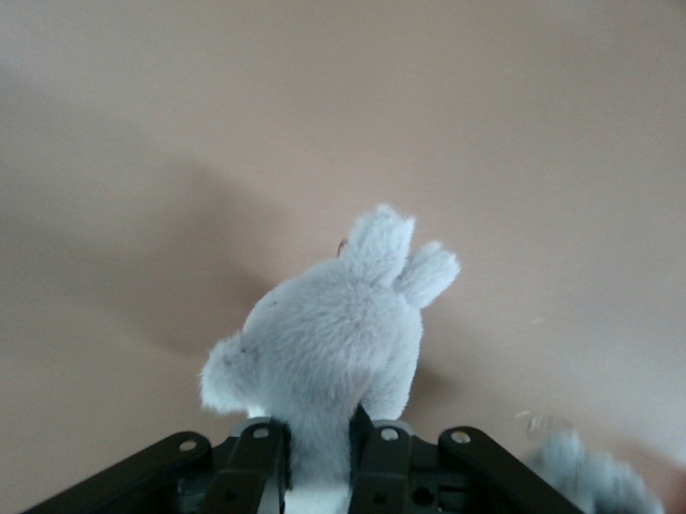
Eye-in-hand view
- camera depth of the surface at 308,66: 25.8 cm
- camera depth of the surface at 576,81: 31.7 cm
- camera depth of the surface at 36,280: 23.4 cm
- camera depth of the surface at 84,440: 25.6 cm
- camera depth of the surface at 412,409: 32.3 cm
